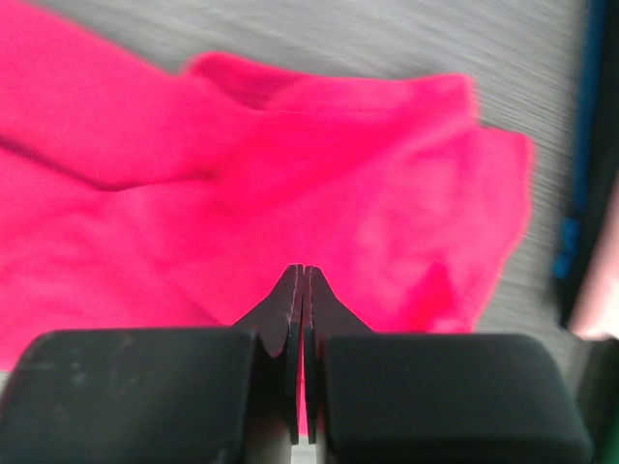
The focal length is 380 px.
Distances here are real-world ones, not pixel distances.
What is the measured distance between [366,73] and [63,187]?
0.150 meters

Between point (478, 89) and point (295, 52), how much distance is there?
109 millimetres

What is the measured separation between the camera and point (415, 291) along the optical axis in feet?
0.655

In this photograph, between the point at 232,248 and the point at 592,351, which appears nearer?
the point at 232,248

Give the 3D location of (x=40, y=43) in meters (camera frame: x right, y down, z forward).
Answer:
(-0.104, -0.072, 0.144)

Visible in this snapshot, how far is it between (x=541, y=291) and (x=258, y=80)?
223 millimetres

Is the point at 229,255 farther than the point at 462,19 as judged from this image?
No

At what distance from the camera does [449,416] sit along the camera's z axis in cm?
3.1

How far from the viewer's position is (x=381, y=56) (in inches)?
7.76

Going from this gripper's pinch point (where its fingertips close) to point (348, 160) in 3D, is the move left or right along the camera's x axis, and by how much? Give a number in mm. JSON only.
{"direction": "right", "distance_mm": 20}

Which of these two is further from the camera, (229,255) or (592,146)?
(592,146)

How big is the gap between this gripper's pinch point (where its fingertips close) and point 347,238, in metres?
0.038

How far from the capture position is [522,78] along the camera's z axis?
22.4cm

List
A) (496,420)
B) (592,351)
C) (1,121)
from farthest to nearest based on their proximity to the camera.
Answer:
(592,351), (1,121), (496,420)

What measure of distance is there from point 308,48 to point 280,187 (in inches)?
2.90

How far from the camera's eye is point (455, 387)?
3.2cm

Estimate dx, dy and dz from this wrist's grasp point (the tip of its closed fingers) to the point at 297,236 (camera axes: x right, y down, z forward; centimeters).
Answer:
(-0.3, -1.6, 2.1)

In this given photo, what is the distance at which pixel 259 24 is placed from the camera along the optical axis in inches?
6.99

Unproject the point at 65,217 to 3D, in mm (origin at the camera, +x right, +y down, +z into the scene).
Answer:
(-97, -5, 149)

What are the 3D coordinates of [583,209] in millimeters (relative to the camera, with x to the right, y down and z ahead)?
(167, -14, 229)

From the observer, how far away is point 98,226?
0.149 metres

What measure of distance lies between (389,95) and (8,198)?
0.168 metres

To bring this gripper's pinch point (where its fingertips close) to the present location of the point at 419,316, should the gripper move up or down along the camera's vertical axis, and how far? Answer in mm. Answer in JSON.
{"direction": "down", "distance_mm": 26}

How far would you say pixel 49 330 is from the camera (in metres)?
0.148

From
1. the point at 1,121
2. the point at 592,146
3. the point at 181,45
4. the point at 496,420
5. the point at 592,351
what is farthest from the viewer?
the point at 592,351

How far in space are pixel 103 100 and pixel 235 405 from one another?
15.7 centimetres

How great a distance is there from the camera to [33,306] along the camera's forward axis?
14.5 cm
